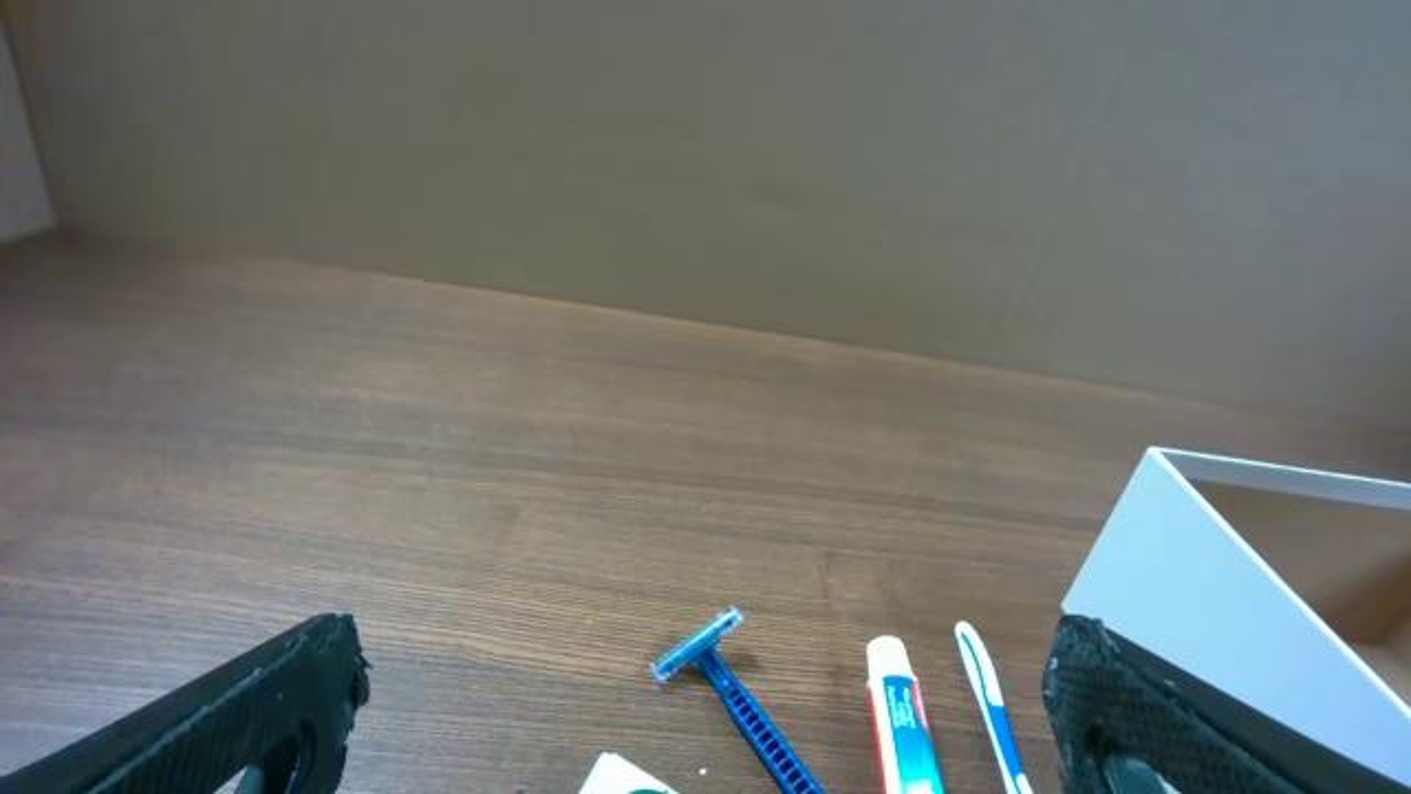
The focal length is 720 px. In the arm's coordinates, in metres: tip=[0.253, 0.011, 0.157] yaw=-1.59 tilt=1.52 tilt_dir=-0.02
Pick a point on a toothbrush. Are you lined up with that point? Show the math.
Toothbrush: pixel (977, 662)
Spot straight below the gripper: below the picture
Error right in the picture ≈ 0.147 m
Error up in the picture ≈ 0.153 m
Picture right, in the arm's axes = (cos(yaw), sin(yaw)) = (cos(-1.59), sin(-1.59)) = (-0.019, -1.000)
Picture up, in the arm's axes = (-sin(yaw), cos(yaw)) = (1.000, -0.019)
Move = error right · picture right + error up · picture up = 0.147 · (-0.019, -1.000) + 0.153 · (1.000, -0.019) = (0.150, -0.150) m
Goal = tip + move = (0.253, 0.011) + (0.150, -0.150) = (0.403, -0.139) m
Distance to move = √(0.150² + (-0.150)²) = 0.212 m
Lined up (within 0.02 m)? 0.212 ≥ 0.02, so no
